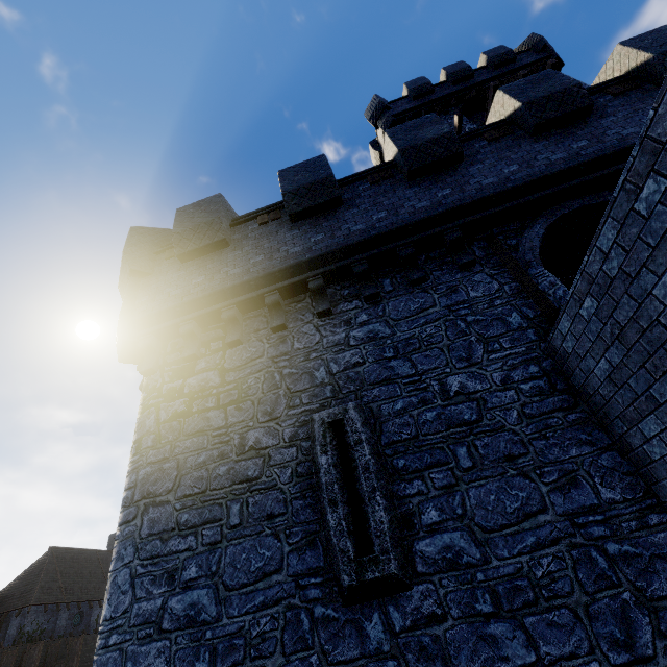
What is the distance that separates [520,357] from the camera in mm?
5328

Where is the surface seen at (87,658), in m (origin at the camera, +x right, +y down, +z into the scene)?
(-22.98, 30.27, 31.09)

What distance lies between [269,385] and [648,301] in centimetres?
537

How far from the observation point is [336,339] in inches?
255

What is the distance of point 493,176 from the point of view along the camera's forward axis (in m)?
7.32

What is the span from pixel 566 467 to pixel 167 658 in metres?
5.69

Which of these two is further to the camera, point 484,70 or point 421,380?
point 484,70

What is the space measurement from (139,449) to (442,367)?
5745 millimetres

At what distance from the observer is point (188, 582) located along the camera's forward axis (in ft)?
15.4

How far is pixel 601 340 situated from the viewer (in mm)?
3955

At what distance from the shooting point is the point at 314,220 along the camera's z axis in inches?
319

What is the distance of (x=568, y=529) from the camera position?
13.0 ft

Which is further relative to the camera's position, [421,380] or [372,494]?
[421,380]

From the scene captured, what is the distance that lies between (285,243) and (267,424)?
14.0 feet

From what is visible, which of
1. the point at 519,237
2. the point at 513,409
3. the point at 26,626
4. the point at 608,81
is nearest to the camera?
the point at 513,409

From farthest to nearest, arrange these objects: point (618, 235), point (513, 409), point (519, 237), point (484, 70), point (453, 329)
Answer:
1. point (484, 70)
2. point (519, 237)
3. point (453, 329)
4. point (513, 409)
5. point (618, 235)

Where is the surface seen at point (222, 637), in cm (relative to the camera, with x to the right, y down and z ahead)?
(-141, 386, 424)

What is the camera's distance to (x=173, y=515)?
5.31 m

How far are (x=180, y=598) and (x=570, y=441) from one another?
5.75m

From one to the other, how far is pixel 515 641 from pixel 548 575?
30.3 inches

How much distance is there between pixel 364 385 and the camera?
576cm

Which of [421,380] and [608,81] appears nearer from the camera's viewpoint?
[421,380]

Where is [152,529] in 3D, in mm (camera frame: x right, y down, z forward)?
(-2853, 3099, 5262)
